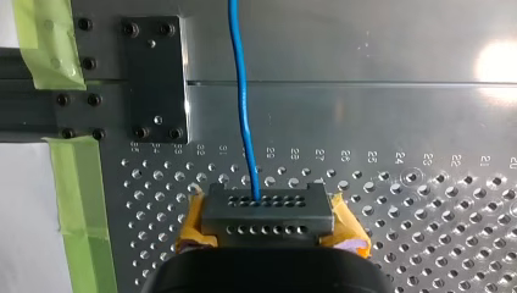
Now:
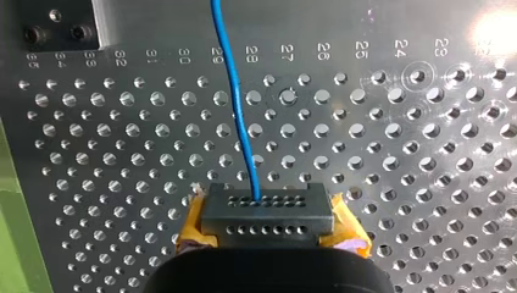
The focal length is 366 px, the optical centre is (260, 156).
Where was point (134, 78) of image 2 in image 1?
[208, 164]
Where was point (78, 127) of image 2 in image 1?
[161, 194]
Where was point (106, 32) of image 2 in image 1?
[193, 132]
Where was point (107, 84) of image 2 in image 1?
[188, 166]
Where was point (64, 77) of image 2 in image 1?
[156, 159]
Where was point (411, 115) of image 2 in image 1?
[407, 202]
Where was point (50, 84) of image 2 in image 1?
[145, 163]
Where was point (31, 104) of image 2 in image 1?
[128, 176]
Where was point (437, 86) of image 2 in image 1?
[424, 184]
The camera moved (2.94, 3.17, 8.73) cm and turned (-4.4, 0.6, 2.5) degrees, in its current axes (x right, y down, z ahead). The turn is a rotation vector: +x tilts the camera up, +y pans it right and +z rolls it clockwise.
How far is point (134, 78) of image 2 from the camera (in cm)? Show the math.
Same point in image 1: (208, 164)
Lens distortion: small
Corrected for the turn = (208, 164) rotated by (4.4, -0.6, -2.5) degrees = (204, 138)
Parallax in x = 204 - 134 = 70 px
Pixels from centre = 204 - 260 = -56 px
Depth = (focal length * move right - pixels from centre * move ahead) / parallax = (366 * 2.94 - (-56) * 8.73) / 70 = (1076.04 - (-488.88)) / 70 = 1564.92 / 70 = 22.4 cm
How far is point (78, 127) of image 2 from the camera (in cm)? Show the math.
Same point in image 1: (161, 194)
Lens distortion: small
Corrected for the turn = (161, 194) rotated by (4.4, -0.6, -2.5) degrees = (159, 170)
Parallax in x = 159 - 78 = 81 px
Pixels from centre = 159 - 260 = -101 px
Depth = (focal length * move right - pixels from centre * move ahead) / parallax = (366 * 2.94 - (-101) * 8.73) / 81 = (1076.04 - (-881.73)) / 81 = 1957.77 / 81 = 24.2 cm
